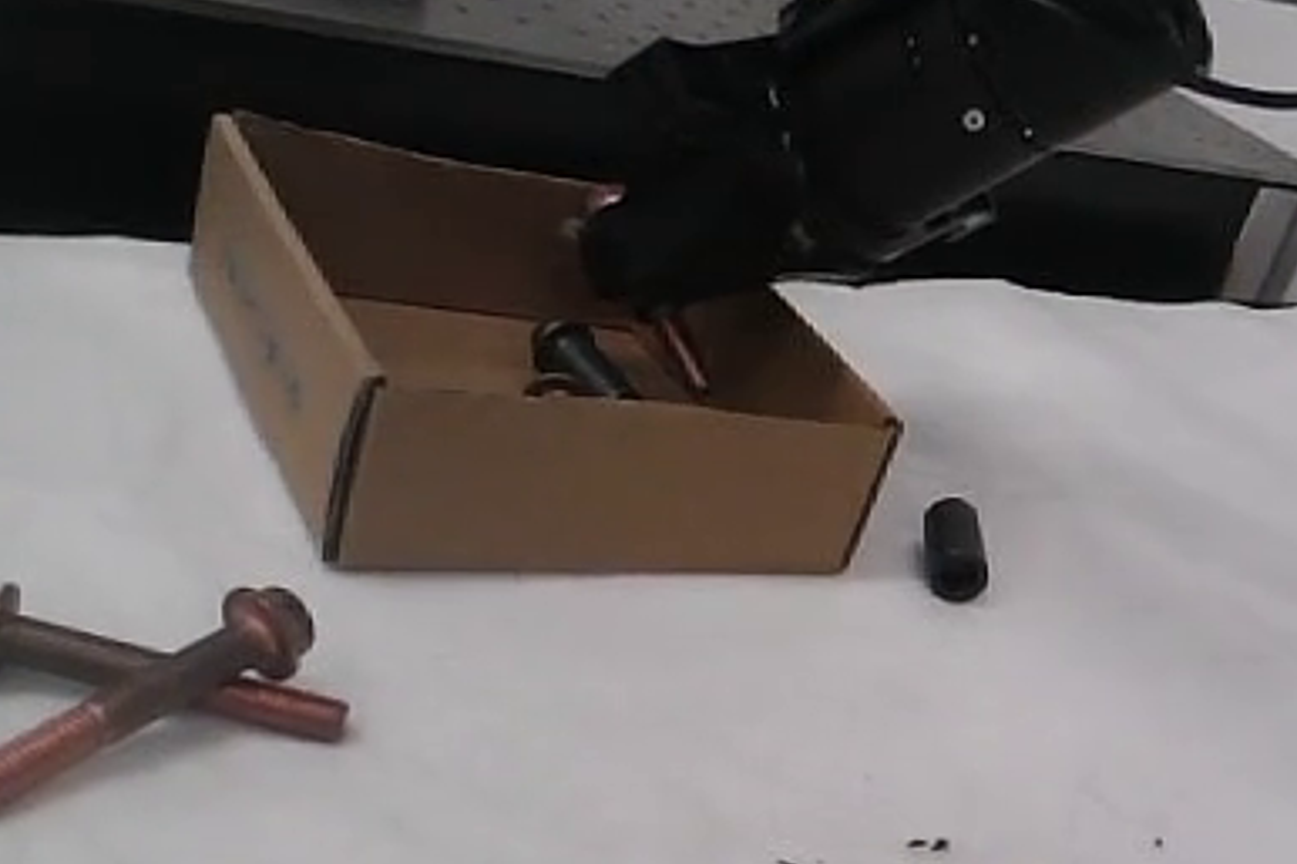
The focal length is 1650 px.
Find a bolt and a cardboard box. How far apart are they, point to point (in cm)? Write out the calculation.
Bolt: at (267, 633), depth ~ 33.3 cm
Cardboard box: at (378, 280), depth ~ 51.4 cm
Offset across the image ~ 11.1 cm
Depth offset = 51.4 - 33.3 = 18.1 cm
Straight-line distance = sqrt(offset across the image**2 + depth offset**2) = sqrt(11.1**2 + 18.1**2) = 21.2 cm
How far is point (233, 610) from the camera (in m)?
0.335
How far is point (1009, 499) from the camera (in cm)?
56.3
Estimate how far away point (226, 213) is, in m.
0.454
